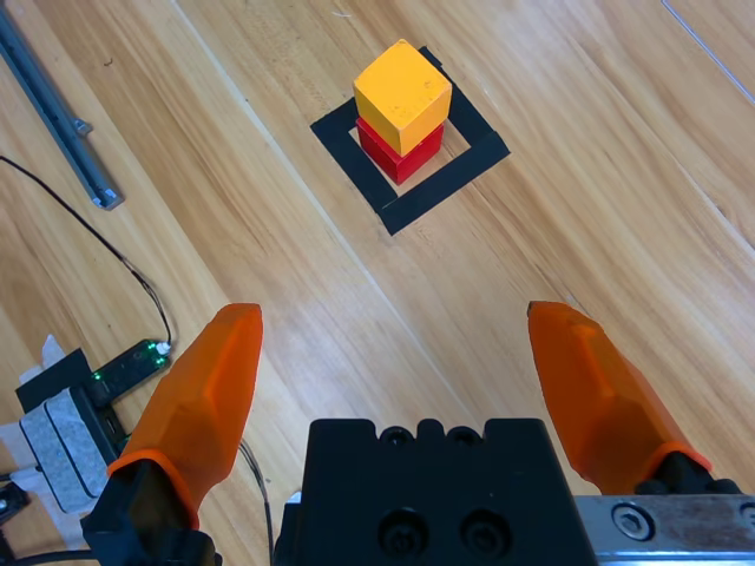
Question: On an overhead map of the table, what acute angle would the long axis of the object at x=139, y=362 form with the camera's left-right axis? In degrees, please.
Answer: around 32 deg

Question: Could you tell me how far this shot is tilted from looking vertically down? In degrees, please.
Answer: around 8 deg

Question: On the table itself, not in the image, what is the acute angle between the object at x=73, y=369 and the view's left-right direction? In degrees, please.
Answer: around 33 deg

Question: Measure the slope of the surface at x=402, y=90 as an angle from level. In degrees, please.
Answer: around 1 deg

